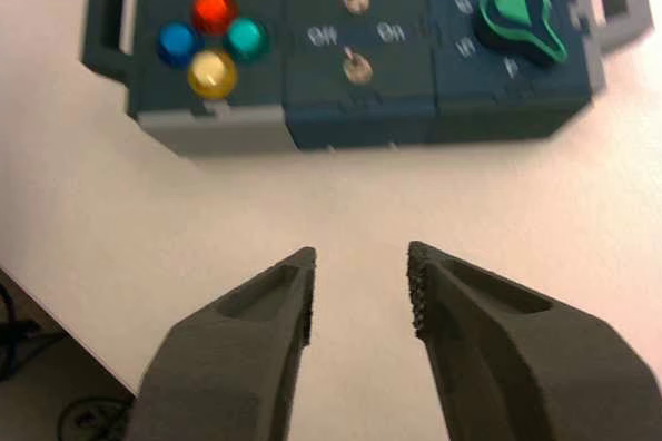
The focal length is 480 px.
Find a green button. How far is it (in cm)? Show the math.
Location: (245, 39)
Endpoints: (230, 24), (260, 55)
Apparent size = √((260 − 230)² + (55 − 24)²) = 43 px
Real size ≈ 2.9 cm
Distance = focal length × real size / apparent size = 480 × 2.9 / 43 = 32.4 cm
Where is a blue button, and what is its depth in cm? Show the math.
Location: (179, 39)
Endpoints: (162, 60), (190, 28)
Apparent size = √((190 − 162)² + (60 − 28)²) = 43 px
Real size ≈ 2.8 cm
Distance = focal length × real size / apparent size = 480 × 2.8 / 43 = 31.3 cm
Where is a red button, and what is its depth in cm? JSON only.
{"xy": [215, 10], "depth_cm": 31.9}
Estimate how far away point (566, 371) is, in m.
0.071
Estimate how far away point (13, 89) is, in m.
0.425
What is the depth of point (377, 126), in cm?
32.6
